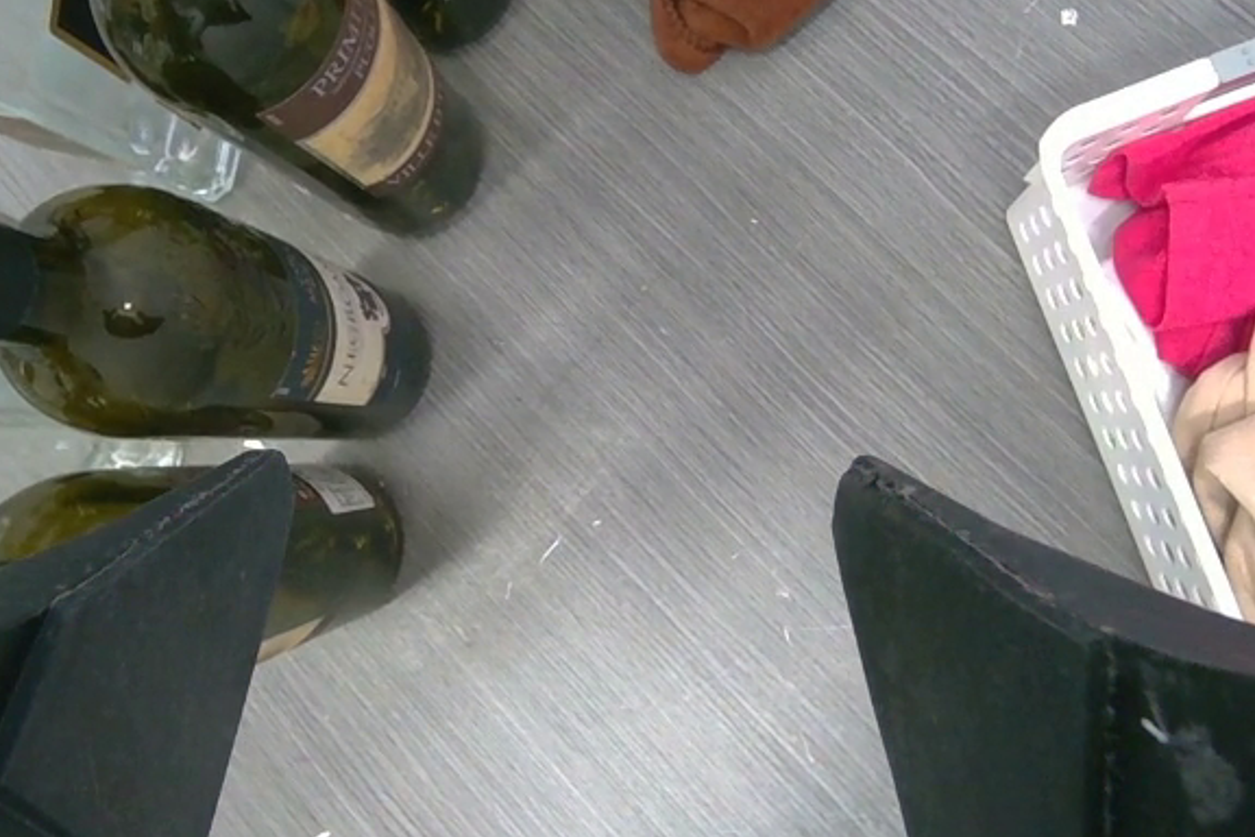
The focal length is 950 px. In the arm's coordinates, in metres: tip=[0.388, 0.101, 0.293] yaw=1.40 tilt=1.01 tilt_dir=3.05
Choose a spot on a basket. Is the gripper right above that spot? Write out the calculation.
Basket: at (1103, 371)
Where the gripper would land: (641, 481)
Offset right in the picture ≈ 0.178 m
Offset up in the picture ≈ 0.040 m
Picture right, in the arm's axes = (cos(yaw), sin(yaw)) = (cos(1.40), sin(1.40)) = (0.170, 0.985)
Picture up, in the arm's axes = (-sin(yaw), cos(yaw)) = (-0.985, 0.170)
Move = offset right × picture right + offset up × picture up = 0.178 × (0.170, 0.985) + 0.040 × (-0.985, 0.170) = (-0.009, 0.182) m
New position = tip + move = (0.388, 0.101) + (-0.009, 0.182) = (0.379, 0.283) m
Length of the move = √((-0.009)² + 0.182²) = 0.182 m
Lined up (within 0.02 m)? 0.182 ≥ 0.02, so no
